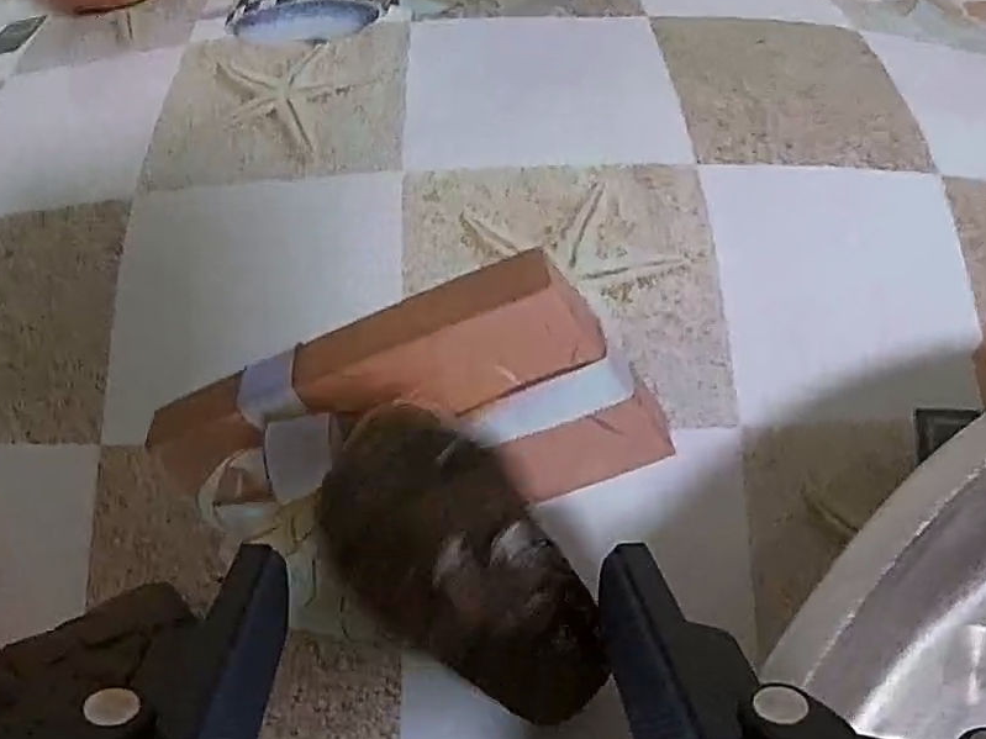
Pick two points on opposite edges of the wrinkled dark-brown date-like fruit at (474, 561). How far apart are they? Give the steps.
Real span ~ 2.5 cm
Edges: (400, 635), (526, 510)
Span in pixels = sqrt((526 - 400)**2 + (635 - 510)**2) = 177 px
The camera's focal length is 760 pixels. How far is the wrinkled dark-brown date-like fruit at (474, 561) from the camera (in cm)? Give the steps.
Distance = focal length * real span / span in pixels = 760 * 2.5 / 177 = 10.7 cm
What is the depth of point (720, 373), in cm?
14.1
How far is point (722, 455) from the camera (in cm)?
13.6
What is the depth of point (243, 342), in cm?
15.3
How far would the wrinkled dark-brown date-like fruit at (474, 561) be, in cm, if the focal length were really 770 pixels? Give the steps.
Distance = focal length * real span / span in pixels = 770 * 2.5 / 177 = 10.9 cm
